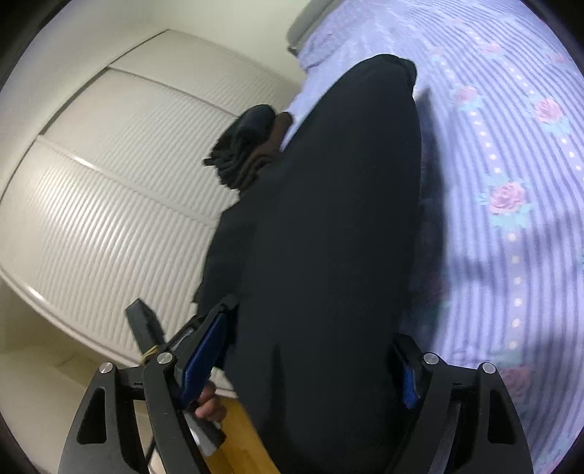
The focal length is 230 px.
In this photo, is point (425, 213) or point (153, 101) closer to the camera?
point (425, 213)

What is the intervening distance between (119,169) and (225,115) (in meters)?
0.905

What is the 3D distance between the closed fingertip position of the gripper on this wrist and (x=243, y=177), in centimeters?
51.4

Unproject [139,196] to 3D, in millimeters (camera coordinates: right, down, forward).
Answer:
(-902, -310, 1046)

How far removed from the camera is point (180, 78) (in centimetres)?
128.6

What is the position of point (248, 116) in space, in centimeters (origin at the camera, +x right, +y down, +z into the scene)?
(-11.8, -33.8, 48.8)

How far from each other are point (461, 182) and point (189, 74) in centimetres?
217.5

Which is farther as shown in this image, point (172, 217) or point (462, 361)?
point (172, 217)

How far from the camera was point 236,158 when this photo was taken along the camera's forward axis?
0.537 meters

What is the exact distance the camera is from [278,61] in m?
1.666

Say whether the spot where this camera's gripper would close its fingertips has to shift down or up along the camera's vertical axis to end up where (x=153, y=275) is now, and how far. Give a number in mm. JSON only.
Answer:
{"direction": "down", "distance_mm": 104}

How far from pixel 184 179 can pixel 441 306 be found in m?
1.430

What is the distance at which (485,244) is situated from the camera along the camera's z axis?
80mm

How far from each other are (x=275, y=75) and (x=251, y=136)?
2.064 metres

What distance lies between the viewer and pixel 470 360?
0.225ft

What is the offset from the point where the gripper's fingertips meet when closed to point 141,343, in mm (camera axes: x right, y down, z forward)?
(-184, 76, 73)

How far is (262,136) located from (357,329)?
1.695 feet

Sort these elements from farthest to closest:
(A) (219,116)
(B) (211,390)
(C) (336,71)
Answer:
(A) (219,116)
(C) (336,71)
(B) (211,390)

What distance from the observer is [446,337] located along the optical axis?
8.4 centimetres

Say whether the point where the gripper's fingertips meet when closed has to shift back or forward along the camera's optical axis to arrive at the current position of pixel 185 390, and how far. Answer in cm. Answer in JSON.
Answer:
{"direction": "back", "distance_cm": 7.3}

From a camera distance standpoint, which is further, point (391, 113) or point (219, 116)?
point (219, 116)

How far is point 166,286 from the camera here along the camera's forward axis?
104.5 centimetres

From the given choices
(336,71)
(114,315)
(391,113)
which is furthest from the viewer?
(114,315)

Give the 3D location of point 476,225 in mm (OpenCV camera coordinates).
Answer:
(92, -12, 86)

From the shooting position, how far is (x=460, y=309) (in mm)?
83

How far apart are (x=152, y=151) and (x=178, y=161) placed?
20.8 centimetres

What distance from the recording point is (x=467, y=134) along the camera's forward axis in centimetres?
9.6
